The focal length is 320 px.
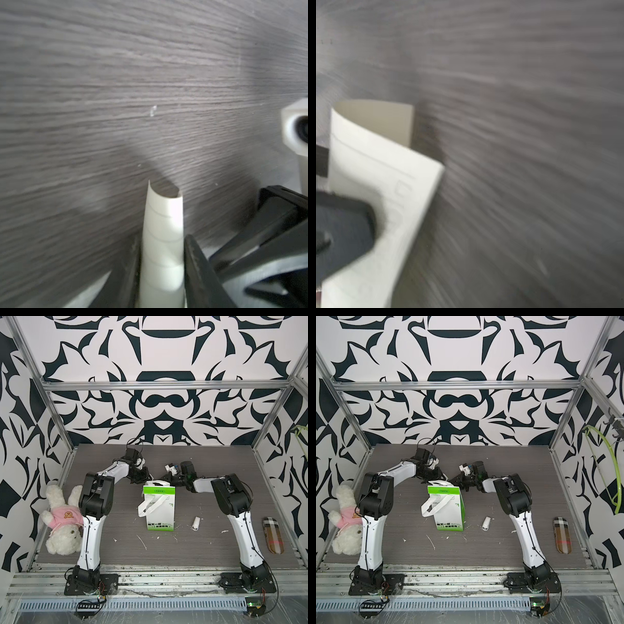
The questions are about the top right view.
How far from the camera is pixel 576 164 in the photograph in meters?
0.055

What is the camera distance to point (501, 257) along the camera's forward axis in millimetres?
75

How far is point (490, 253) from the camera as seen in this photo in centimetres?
7.9

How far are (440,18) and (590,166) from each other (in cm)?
5.0

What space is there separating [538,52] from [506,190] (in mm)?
26

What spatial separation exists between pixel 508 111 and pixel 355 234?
57 millimetres

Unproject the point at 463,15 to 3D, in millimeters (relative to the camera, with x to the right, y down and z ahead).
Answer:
(-2, -28, 73)

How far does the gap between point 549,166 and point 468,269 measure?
1.63 inches

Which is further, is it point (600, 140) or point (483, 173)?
point (483, 173)

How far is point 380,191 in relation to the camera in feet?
0.306

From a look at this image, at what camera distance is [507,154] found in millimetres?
68

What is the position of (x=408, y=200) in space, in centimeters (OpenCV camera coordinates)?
(-1.8, 1.3, 9.2)

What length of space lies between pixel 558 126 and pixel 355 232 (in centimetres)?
6.4

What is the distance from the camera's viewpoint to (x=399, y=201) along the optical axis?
9.2 cm

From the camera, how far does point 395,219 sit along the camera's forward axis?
0.094 m

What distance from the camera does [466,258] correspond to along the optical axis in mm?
88

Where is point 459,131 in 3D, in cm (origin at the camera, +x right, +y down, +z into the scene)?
(-0.3, -0.5, 8.2)

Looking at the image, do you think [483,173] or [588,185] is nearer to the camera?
[588,185]

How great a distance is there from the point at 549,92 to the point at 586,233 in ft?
0.071

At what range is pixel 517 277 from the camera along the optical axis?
2.80 inches
